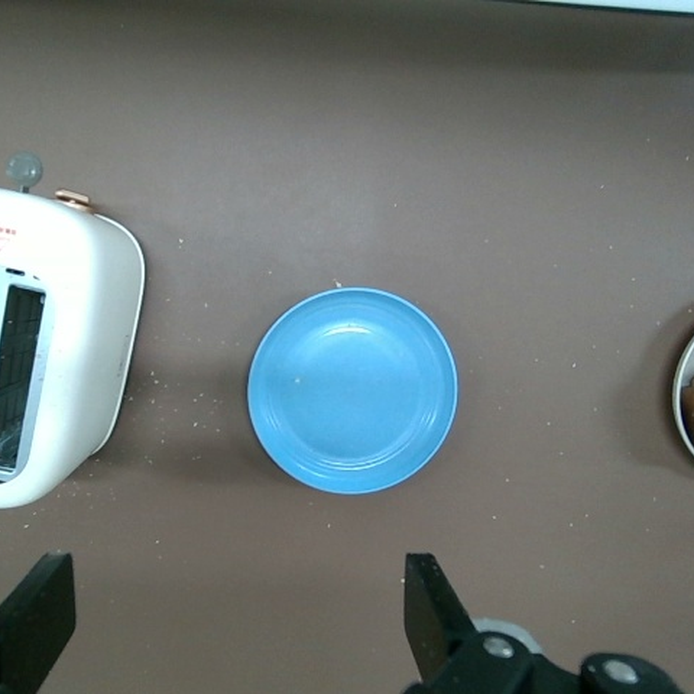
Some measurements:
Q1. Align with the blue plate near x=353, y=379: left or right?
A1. For the blue plate near x=353, y=379, it's right.

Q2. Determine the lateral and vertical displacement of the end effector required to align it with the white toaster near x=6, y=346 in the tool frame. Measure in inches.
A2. Move the gripper 7.0 in left and 1.9 in up.

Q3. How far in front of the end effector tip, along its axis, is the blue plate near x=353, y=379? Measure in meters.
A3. Around 0.381 m to go.

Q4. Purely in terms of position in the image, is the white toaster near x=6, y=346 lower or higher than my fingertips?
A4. The white toaster near x=6, y=346 is higher in the image.

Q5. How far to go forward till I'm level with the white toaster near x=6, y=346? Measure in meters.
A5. Estimated 0.228 m.

